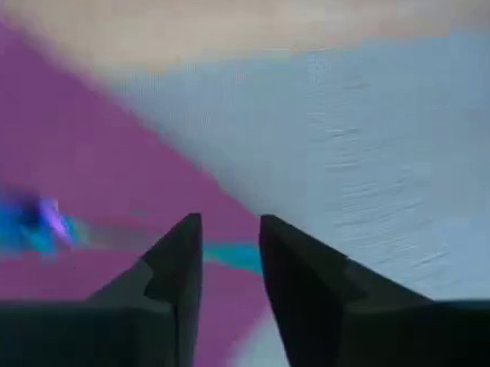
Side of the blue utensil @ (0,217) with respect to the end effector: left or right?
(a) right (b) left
b

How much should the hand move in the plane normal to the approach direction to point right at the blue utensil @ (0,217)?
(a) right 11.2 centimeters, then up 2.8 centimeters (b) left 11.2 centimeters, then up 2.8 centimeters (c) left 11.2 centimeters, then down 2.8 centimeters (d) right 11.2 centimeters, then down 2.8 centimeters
c

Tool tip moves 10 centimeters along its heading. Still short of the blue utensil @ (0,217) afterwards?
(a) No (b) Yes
a

